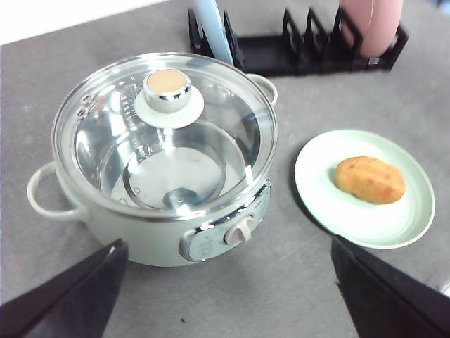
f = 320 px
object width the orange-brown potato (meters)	0.062
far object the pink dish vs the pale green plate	pink dish
